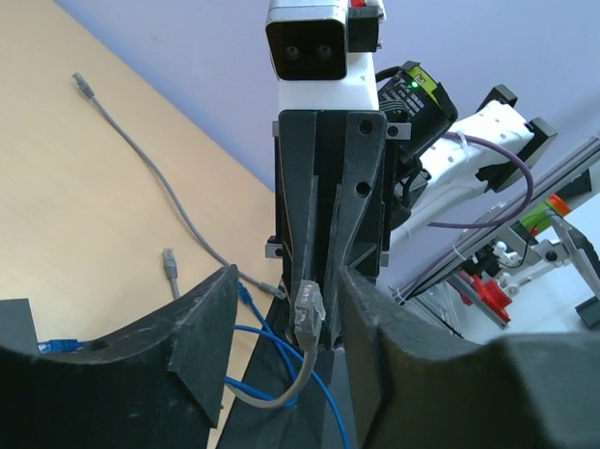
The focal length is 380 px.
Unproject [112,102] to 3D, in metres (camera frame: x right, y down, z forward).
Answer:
(-0.318, -0.207, 0.639)

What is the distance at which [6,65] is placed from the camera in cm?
52.2

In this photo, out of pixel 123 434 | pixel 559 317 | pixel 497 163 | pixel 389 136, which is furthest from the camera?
pixel 559 317

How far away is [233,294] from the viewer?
0.143 meters

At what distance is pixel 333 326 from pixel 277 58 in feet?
0.475

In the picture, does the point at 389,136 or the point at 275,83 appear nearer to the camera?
the point at 389,136

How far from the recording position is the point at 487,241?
0.819 meters

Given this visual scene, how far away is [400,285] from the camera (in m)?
0.903

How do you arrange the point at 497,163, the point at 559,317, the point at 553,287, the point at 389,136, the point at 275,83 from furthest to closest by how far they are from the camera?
the point at 553,287 → the point at 559,317 → the point at 275,83 → the point at 497,163 → the point at 389,136

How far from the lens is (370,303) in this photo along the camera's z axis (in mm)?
99

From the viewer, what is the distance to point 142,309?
408mm

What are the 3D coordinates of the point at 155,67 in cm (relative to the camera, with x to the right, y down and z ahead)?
(-29.9, -32.4, 78.2)

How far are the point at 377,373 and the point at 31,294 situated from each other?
1.218 ft

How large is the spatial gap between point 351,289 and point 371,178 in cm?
9.6

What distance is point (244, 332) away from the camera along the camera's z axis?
1.608ft

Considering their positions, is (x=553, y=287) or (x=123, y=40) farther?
(x=553, y=287)

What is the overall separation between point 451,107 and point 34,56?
62.7 cm

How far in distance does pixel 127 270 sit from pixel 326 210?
315 millimetres

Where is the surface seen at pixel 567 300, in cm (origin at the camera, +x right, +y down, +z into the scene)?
(200.7, 56.8, 278.4)

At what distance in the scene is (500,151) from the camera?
1.370 feet

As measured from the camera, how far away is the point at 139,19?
0.751 m

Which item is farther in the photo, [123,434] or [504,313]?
[504,313]

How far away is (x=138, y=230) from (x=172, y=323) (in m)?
0.435
